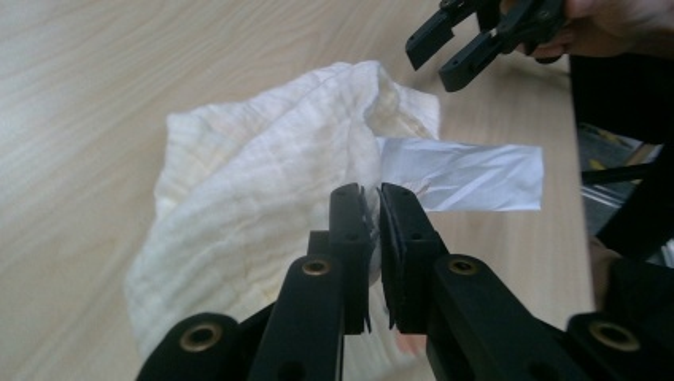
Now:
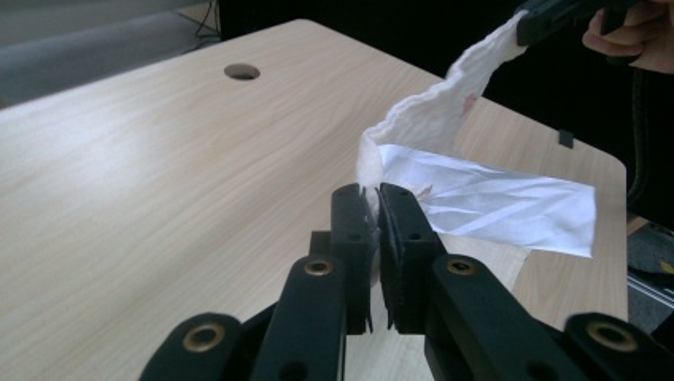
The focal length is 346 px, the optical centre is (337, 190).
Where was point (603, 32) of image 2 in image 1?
moved
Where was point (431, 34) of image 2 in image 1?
out of view
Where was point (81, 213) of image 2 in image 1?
out of view
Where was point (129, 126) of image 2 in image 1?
out of view
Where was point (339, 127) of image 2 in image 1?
[172, 21]
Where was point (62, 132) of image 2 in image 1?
out of view
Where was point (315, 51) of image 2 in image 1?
out of view
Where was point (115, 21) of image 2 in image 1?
out of view
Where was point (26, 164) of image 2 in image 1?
out of view
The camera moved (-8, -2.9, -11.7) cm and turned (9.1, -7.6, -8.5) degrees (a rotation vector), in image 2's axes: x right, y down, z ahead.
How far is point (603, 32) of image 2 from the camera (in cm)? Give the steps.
Match in image 1: it moved, so can't triangulate
Estimated depth ≈ 26.6 cm
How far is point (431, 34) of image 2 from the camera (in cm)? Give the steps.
Match in image 1: out of view, so can't triangulate
Estimated depth ≈ 97.8 cm
